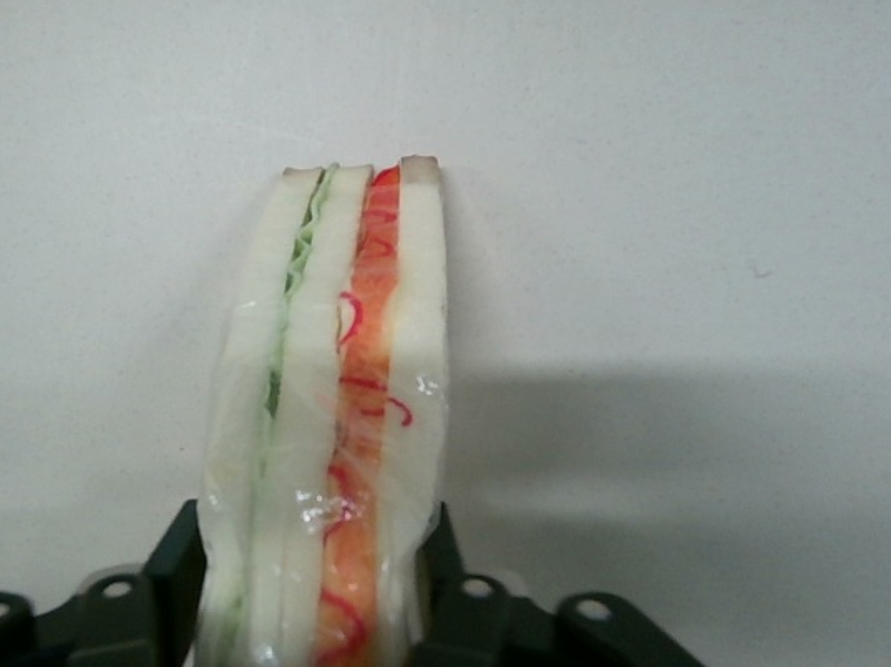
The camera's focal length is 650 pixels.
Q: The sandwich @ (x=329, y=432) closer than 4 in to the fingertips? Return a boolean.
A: true
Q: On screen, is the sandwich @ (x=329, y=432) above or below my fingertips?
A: above
